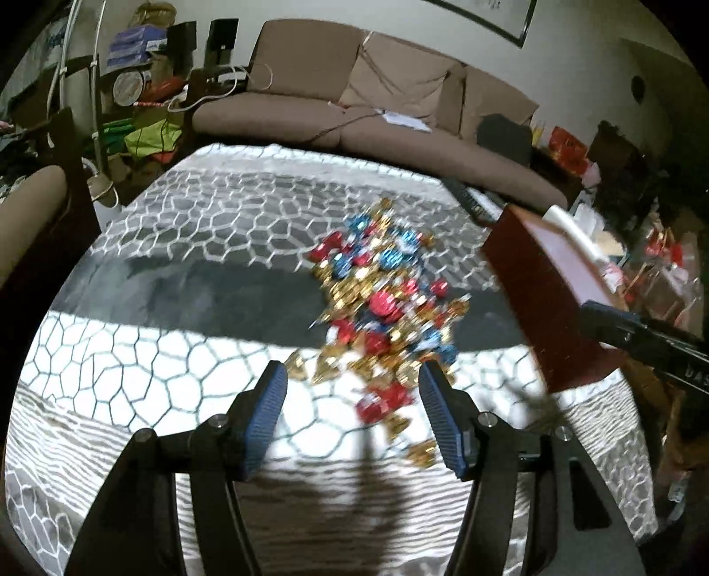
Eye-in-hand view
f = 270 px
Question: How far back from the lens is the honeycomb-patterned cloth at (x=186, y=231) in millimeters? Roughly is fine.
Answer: ~286 mm

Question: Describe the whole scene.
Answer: A pile of shiny red, blue and gold wrapped pieces that look like candies lies on a patterned grey and white cloth, with a reddish-brown box to the right. Black gripper fingers with blue-grey pads reach in from the bottom edge. Behind are a sofa with cushions against a pale wall and cluttered belongings on both sides.

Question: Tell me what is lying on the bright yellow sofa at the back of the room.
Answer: The sofa is brown rather than bright yellow, and it has cushions and a white paper-like item on it.

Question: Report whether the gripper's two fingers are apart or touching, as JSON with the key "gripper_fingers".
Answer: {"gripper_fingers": "apart"}

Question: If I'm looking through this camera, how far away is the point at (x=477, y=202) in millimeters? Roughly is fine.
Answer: ~516 mm

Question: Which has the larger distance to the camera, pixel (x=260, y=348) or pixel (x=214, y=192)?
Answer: Pixel (x=214, y=192)

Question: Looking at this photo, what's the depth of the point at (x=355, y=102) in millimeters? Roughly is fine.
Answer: ~1126 mm

